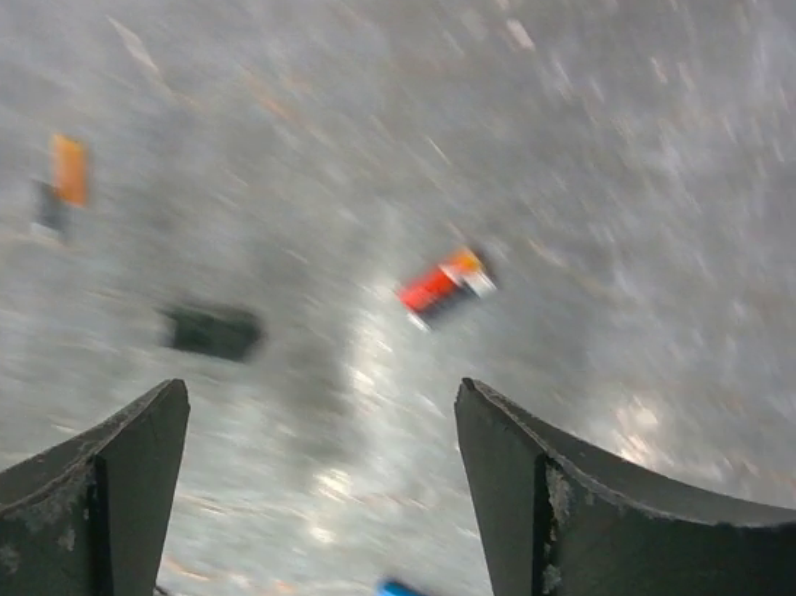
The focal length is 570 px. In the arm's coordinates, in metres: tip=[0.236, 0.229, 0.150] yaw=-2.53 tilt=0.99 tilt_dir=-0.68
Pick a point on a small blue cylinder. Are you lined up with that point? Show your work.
Small blue cylinder: at (393, 593)
Going straight down, the gripper lands at: (434, 373)
Gap right in the picture ≈ -0.022 m
Gap up in the picture ≈ -0.109 m
Picture right, in the arm's axes = (cos(yaw), sin(yaw)) = (cos(-2.53), sin(-2.53)) = (-0.819, -0.574)
Picture up, in the arm's axes = (-sin(yaw), cos(yaw)) = (0.574, -0.819)
Move = gap right · picture right + gap up · picture up = -0.022 · (-0.819, -0.574) + (-0.109) · (0.574, -0.819) = (-0.045, 0.102) m
Goal = tip + move = (0.236, 0.229) + (-0.045, 0.102) = (0.191, 0.331) m
Length of the move = √((-0.045)² + 0.102²) = 0.111 m
Lined up (within 0.02 m)? 0.111 ≥ 0.02, so no
